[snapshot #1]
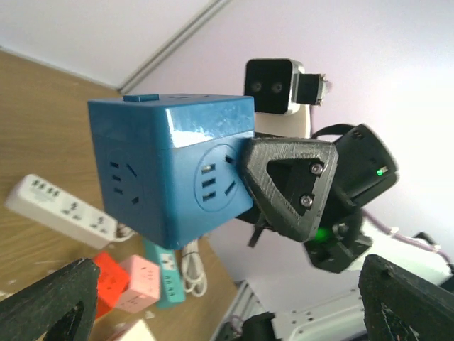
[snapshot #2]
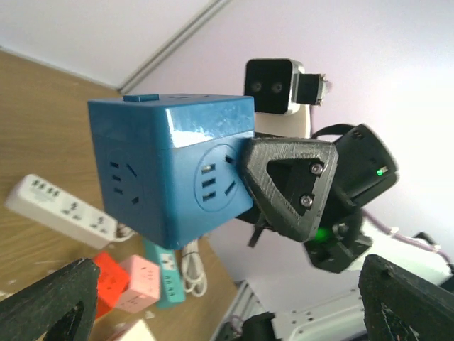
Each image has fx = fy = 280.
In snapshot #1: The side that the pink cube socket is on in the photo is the left.
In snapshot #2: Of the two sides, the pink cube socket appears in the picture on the left.
